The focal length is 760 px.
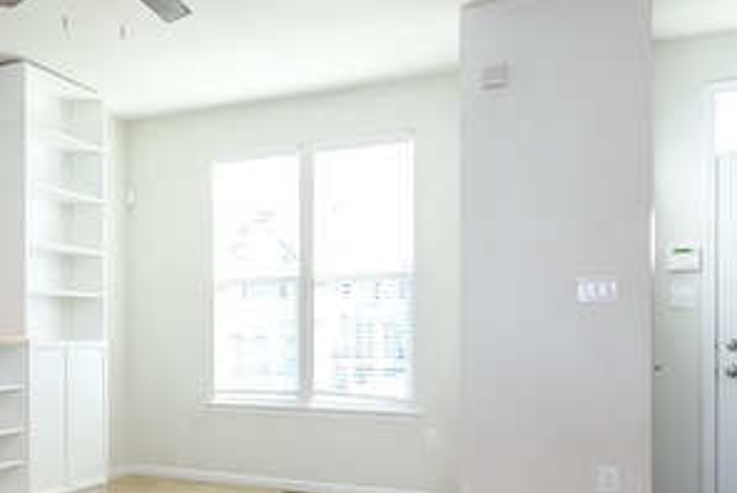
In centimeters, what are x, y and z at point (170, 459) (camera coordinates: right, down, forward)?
(-159, 172, 582)

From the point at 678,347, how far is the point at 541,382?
126cm

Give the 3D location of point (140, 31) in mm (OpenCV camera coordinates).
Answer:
(-1296, -1208, 4319)

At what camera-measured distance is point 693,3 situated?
15.1ft

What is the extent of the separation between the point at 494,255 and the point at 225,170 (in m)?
2.59

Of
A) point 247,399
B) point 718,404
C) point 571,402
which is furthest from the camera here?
point 247,399

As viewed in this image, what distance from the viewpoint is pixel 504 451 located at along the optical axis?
13.4ft

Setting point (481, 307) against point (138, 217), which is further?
point (138, 217)

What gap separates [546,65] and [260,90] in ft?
7.08

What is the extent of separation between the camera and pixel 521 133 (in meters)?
4.26

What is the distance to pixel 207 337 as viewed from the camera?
5.84 m

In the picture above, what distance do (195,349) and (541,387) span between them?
2.86 meters

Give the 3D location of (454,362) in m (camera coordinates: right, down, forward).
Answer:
(0.56, 0.80, 5.29)

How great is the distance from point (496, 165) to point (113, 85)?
2.72m

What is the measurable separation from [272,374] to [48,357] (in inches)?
68.6

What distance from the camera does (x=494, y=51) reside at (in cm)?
435

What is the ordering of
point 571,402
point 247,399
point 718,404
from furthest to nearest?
1. point 247,399
2. point 718,404
3. point 571,402

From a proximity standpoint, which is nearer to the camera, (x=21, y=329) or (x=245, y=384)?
(x=21, y=329)

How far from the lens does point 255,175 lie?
5921mm

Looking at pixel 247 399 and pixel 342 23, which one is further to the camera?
pixel 247 399

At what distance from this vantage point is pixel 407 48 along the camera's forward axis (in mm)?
5003

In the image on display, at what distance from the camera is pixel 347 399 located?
5.52 m

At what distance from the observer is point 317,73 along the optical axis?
533 cm
